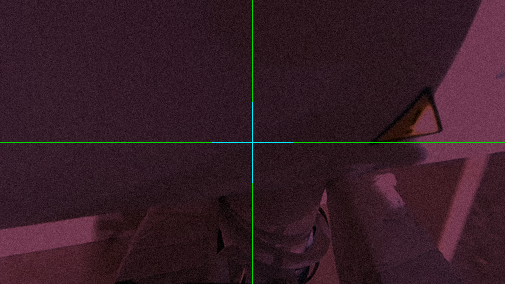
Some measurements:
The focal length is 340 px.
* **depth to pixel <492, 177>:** 29.6 cm
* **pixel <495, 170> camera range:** 29.3 cm
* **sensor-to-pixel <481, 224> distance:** 31.5 cm
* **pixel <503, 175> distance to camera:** 28.8 cm
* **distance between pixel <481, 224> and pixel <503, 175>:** 5.5 cm
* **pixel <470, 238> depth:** 32.8 cm
